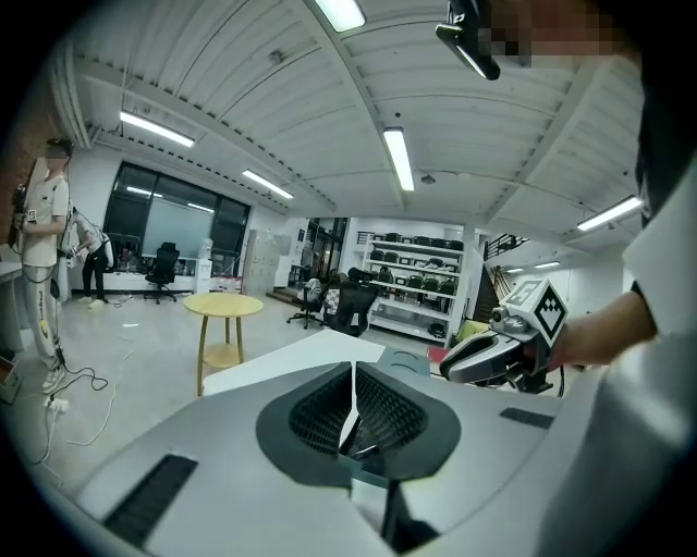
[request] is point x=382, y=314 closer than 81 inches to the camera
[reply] No
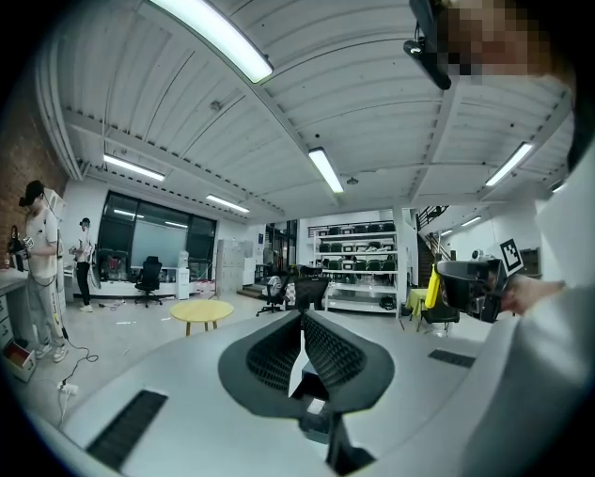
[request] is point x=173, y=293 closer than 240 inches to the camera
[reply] Yes
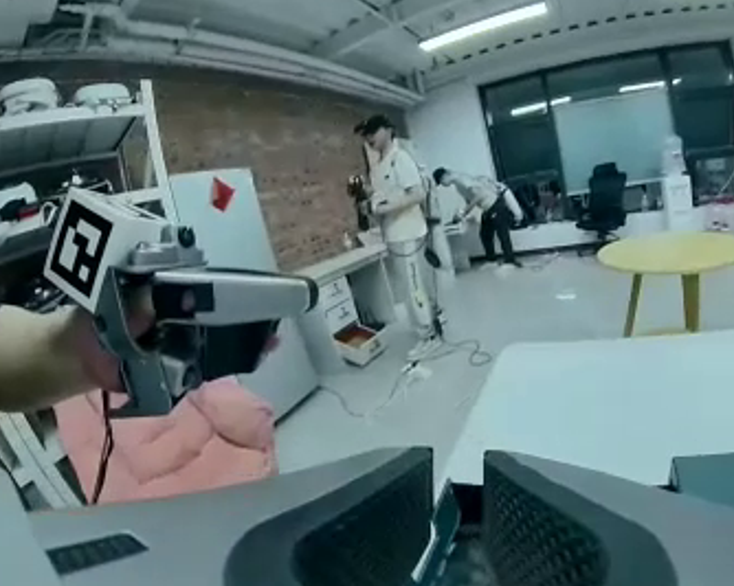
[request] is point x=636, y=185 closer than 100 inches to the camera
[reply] No
